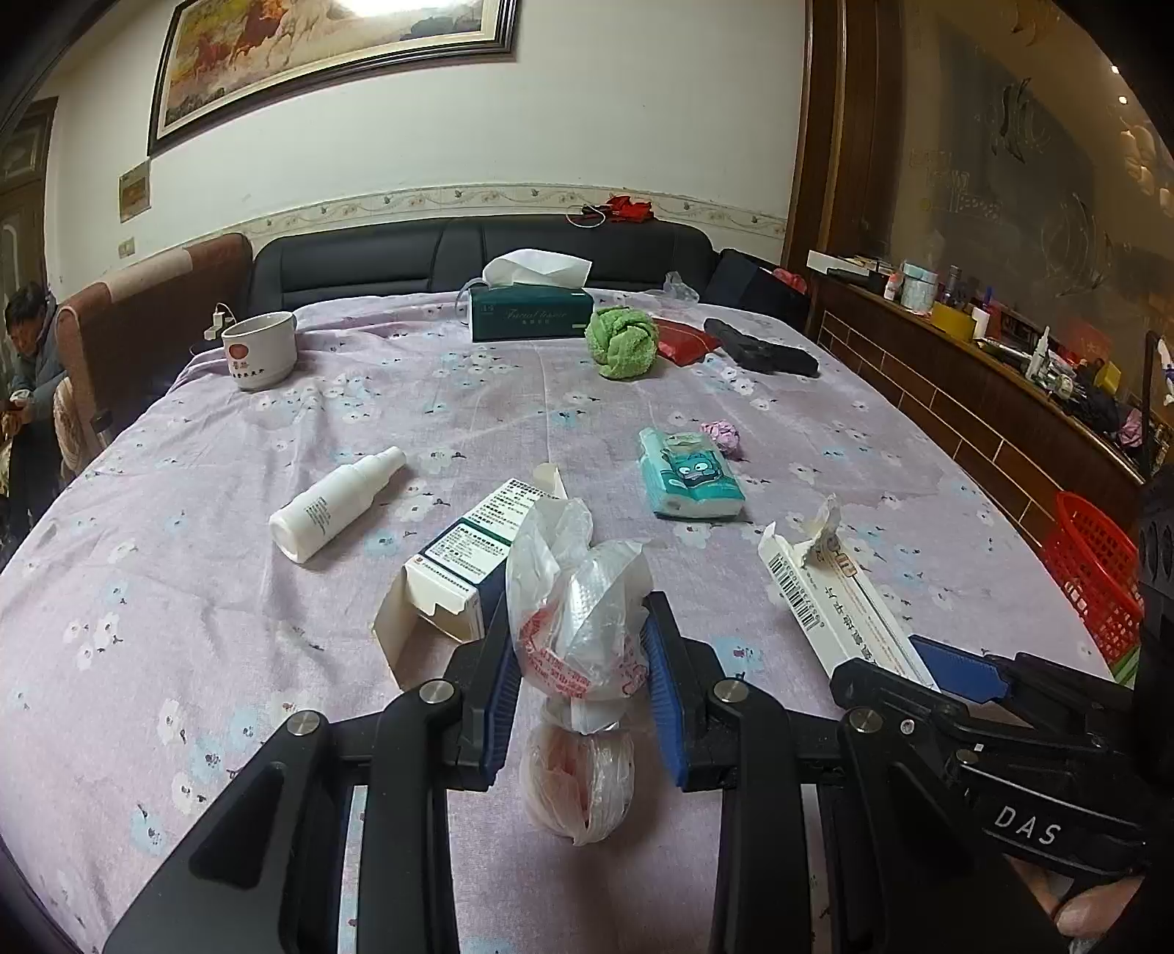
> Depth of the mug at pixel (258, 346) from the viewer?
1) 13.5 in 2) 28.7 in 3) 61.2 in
1) 13.5 in
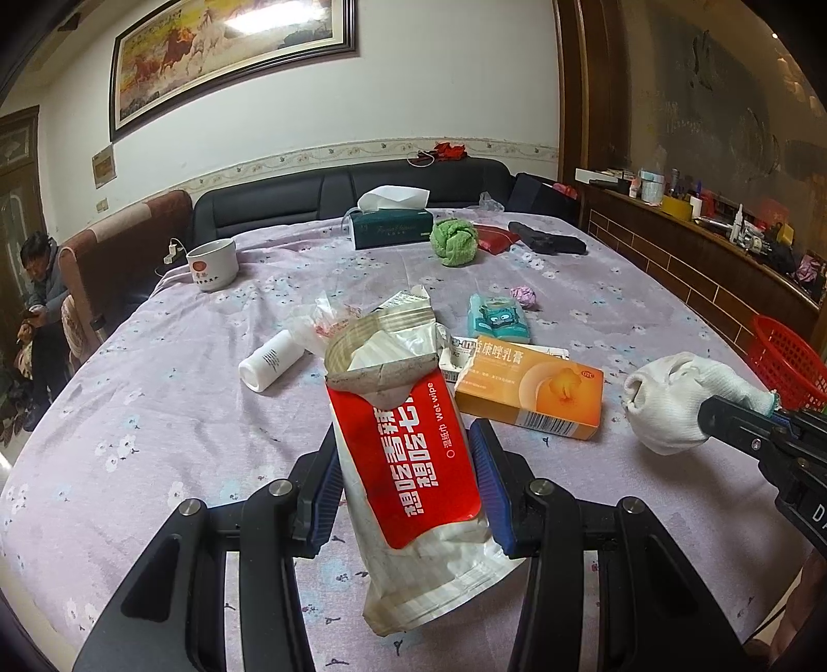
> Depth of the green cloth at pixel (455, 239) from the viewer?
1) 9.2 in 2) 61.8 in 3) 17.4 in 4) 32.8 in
3) 17.4 in
